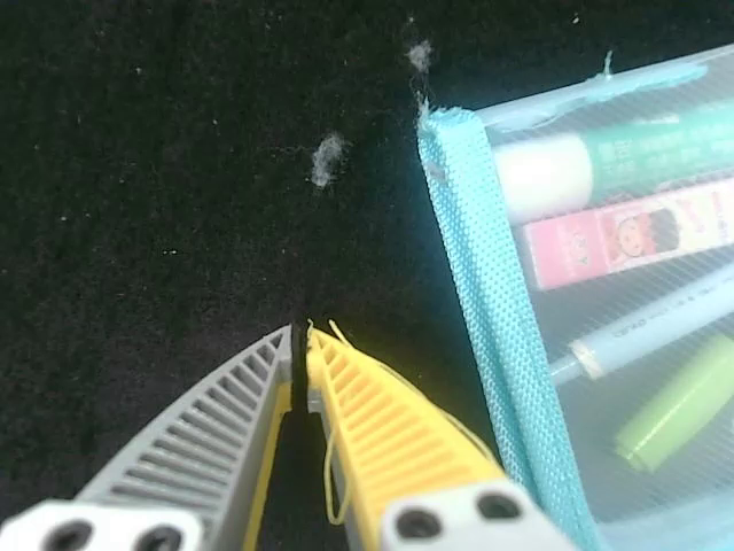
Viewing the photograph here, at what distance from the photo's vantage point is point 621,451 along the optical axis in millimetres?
142

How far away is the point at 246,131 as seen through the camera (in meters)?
0.14

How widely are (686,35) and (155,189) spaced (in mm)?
158

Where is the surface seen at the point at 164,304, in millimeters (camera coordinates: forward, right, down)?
(135, -49, 9)

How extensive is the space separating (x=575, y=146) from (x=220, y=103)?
0.10 m

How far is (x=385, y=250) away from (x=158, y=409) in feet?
0.23

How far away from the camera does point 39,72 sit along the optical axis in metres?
0.14

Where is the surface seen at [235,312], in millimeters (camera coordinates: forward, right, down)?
(136, -31, 12)

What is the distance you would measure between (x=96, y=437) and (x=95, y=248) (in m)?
0.05

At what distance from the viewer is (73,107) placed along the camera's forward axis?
0.457 ft

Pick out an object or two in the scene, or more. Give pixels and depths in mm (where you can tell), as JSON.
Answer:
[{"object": "pink printed eraser-like bar", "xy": [632, 237]}, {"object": "lime-green marker", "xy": [682, 403], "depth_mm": 143}, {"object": "pouch", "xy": [494, 297]}, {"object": "pale blue pen", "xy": [654, 333], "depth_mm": 144}, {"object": "green label", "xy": [608, 160], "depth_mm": 143}]

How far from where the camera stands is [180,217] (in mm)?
137

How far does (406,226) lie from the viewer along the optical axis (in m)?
0.14

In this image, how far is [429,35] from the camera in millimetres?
147

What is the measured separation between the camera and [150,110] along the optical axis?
14.1 centimetres
